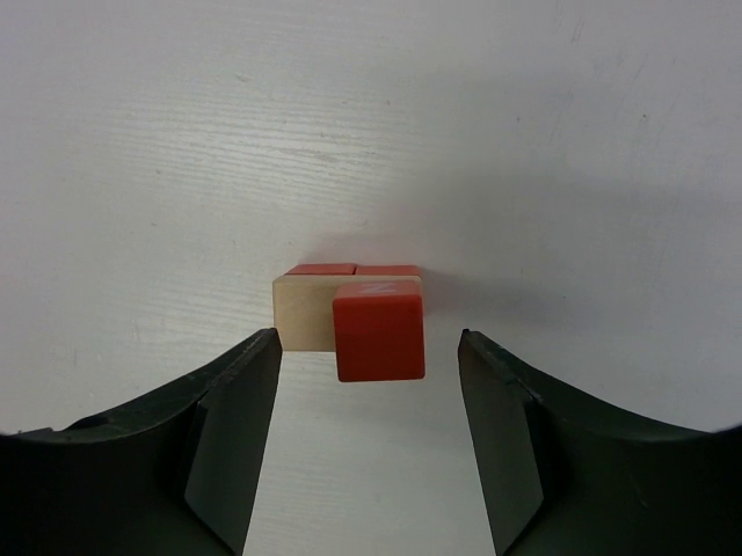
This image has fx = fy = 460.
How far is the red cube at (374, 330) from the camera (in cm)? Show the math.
Physical size ~ 2.8 cm
Edges: (335, 332), (422, 329)
Size in pixels = sqrt((422 - 335)**2 + (332 - 329)**2) = 87 px
Depth = focal length * physical size / size in pixels = 460 * 2.8 / 87 = 14.8 cm
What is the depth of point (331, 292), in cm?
17.8
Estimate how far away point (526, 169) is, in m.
0.208
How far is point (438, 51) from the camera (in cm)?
20.0
